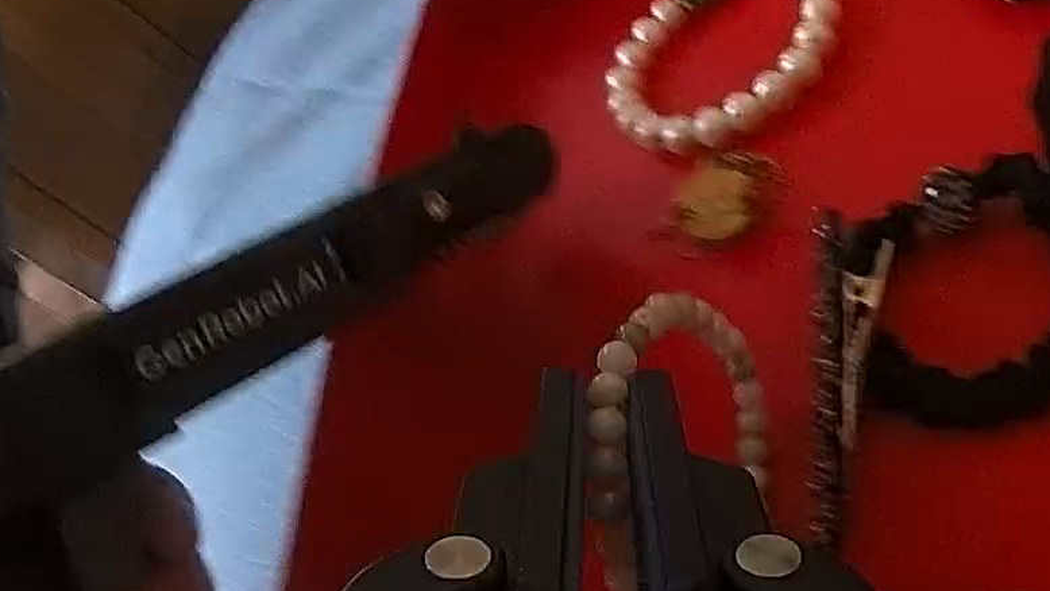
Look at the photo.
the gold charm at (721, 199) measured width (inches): 1.1
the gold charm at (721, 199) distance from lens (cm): 18.7
